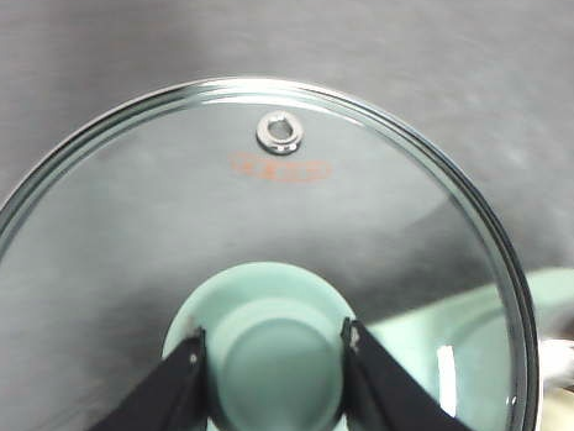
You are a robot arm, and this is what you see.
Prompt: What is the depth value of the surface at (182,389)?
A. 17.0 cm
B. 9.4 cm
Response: B

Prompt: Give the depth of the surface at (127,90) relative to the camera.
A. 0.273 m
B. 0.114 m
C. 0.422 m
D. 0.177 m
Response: C

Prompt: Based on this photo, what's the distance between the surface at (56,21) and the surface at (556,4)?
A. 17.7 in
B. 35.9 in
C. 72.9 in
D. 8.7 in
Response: A

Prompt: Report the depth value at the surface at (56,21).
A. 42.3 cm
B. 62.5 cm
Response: A

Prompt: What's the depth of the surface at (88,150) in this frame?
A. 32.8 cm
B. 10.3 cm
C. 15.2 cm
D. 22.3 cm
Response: C

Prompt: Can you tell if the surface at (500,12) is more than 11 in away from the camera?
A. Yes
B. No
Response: A

